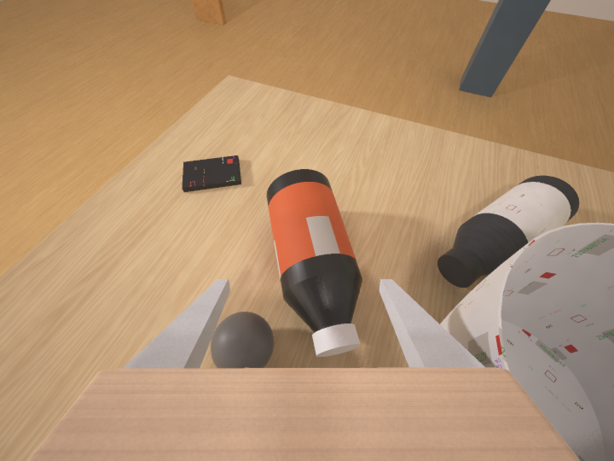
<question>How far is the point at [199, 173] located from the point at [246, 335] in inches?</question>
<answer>about 7.7 inches</answer>
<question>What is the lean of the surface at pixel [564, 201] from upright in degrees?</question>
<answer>about 63°</answer>
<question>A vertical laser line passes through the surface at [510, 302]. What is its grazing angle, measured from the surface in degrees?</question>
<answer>about 7°</answer>
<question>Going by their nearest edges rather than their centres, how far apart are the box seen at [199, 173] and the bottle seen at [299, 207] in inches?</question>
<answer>about 2.3 inches</answer>
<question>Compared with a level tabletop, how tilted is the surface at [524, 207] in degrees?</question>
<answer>about 10°</answer>
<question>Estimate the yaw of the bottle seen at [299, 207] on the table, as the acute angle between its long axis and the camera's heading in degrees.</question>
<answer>about 13°</answer>
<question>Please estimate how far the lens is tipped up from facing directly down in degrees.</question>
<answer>about 33°</answer>
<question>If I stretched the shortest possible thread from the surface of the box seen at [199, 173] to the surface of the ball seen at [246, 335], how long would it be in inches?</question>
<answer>about 5.9 inches</answer>
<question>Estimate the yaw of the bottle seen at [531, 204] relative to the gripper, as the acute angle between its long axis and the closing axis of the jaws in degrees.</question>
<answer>about 34°</answer>
